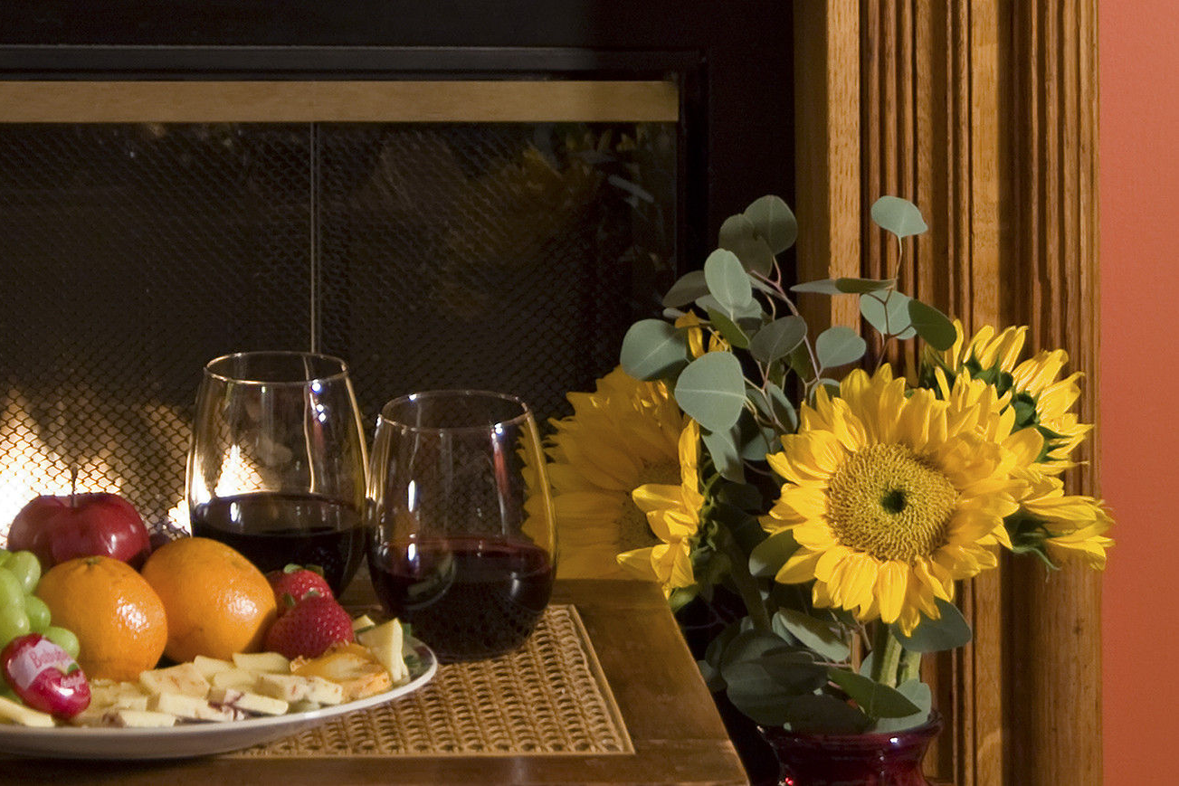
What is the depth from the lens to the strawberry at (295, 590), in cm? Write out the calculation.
Edge pixels: (276, 601), (328, 584)
Physical span parallel to the image plane ≈ 2.5 cm
Span in the image = sqrt((328 - 276)^2 + (601 - 584)^2) = 55 px
Focal length ≈ 4190 px
Distance from the camera = focal length * physical span / span in the image = 4190 * 2.5 / 55 = 190.5 cm
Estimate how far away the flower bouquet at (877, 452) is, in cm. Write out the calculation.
Edge pixels: (709, 256), (1102, 567)
Physical span parallel to the image plane ≈ 26.0 cm
Span in the image = sqrt((1102 - 709)^2 + (567 - 256)^2) = 501 px
Distance from the camera = focal length * physical span / span in the image = 4190 * 26.0 / 501 = 217.4 cm
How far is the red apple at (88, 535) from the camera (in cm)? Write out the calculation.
Edge pixels: (7, 535), (150, 535)
Physical span parallel to the image plane ≈ 6.6 cm
Span in the image = 150 - 7 = 143 px
Distance from the camera = focal length * physical span / span in the image = 4190 * 6.6 / 143 = 193.4 cm
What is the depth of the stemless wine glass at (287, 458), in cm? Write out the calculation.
Edge pixels: (277, 352), (277, 571)
Physical span parallel to the image plane ≈ 10.4 cm
Span in the image = 571 - 352 = 219 px
Distance from the camera = focal length * physical span / span in the image = 4190 * 10.4 / 219 = 199.0 cm
